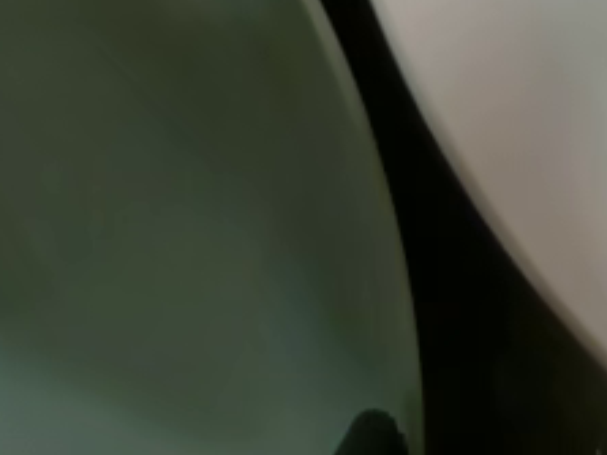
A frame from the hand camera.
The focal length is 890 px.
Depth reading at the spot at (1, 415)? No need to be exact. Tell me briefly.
Approximately 136 mm.
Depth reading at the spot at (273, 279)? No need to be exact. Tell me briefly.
Approximately 114 mm.
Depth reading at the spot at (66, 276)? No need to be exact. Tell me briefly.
Approximately 128 mm.
